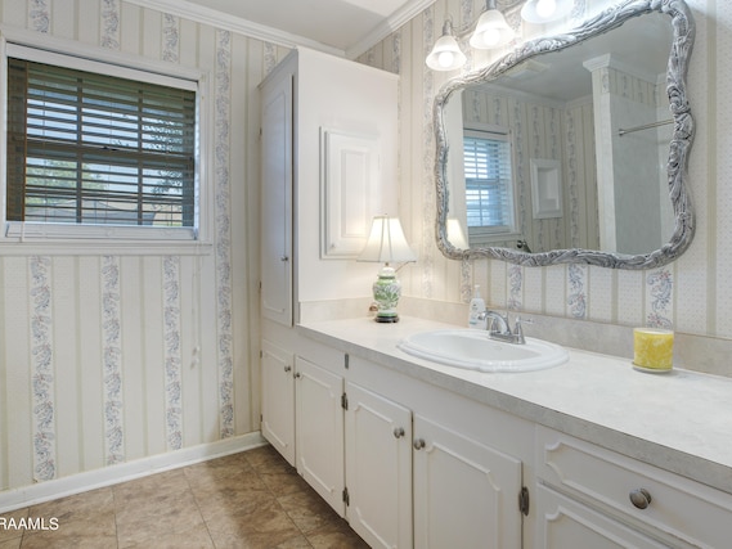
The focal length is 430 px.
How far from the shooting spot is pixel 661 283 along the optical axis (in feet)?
4.35

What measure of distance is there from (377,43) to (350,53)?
272 millimetres

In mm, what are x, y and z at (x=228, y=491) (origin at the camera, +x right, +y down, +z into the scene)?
(-670, 1056, 2079)

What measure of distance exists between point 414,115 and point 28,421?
2.38m

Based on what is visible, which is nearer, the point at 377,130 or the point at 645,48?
the point at 645,48

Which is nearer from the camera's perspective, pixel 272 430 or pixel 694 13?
pixel 694 13

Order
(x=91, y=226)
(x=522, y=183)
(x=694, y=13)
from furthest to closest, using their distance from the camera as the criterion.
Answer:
(x=91, y=226) > (x=522, y=183) > (x=694, y=13)

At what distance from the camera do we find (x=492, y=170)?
6.11 feet

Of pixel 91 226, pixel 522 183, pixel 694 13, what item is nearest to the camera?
pixel 694 13

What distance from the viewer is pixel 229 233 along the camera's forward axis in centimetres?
245

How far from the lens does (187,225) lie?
236 cm

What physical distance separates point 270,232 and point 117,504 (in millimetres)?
1491

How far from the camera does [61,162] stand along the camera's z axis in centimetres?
202

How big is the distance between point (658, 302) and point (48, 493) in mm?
2648

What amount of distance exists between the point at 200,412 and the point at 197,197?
1.19m

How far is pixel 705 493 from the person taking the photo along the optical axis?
28.2 inches

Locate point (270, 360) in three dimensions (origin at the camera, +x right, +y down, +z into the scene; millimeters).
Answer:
(-533, 481, 2397)

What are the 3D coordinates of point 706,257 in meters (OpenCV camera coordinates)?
(0.96, -0.05, 1.23)

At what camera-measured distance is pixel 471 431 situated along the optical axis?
3.79 feet

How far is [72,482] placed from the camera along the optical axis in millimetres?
2050

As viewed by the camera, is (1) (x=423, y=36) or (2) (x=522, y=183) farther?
(1) (x=423, y=36)

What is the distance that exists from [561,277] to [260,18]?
2106 millimetres

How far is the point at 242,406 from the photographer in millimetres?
2523
